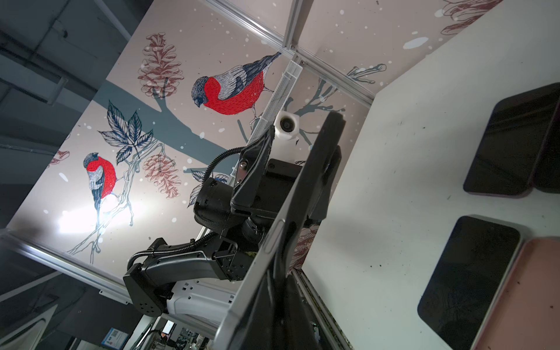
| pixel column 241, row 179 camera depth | 21.1 centimeters. |
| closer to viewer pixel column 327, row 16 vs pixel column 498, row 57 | Pixel column 498, row 57. |
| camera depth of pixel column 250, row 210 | 20.6 centimeters. |
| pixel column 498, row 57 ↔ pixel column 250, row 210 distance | 49.7 centimeters. |
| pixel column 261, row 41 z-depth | 81.1 centimeters. |
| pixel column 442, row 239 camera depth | 29.7 centimeters. |
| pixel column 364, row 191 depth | 54.9 centimeters. |
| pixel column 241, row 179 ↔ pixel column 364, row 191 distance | 44.0 centimeters. |
